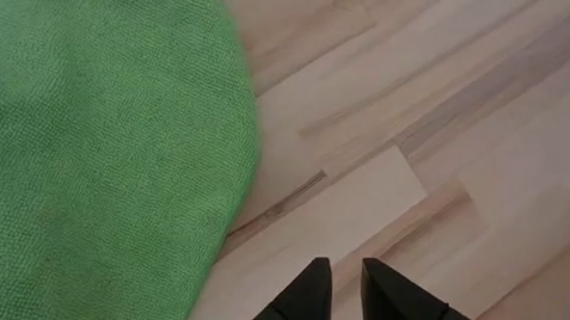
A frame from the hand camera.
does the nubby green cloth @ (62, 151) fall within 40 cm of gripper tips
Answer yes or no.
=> yes
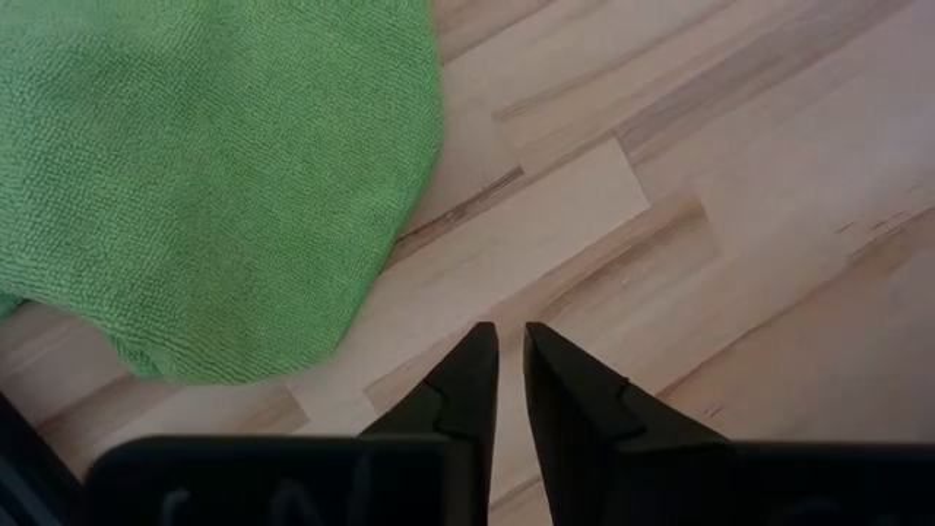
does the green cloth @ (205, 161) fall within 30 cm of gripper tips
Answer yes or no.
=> yes
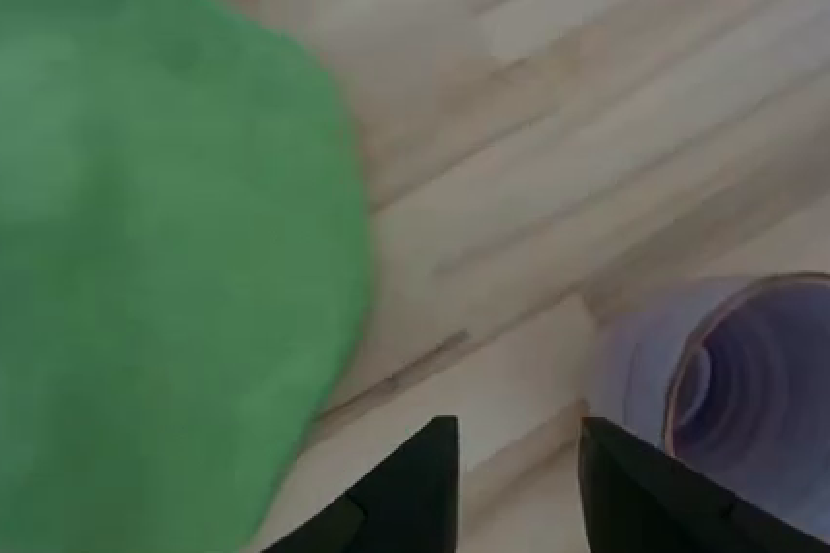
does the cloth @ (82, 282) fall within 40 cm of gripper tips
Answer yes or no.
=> yes
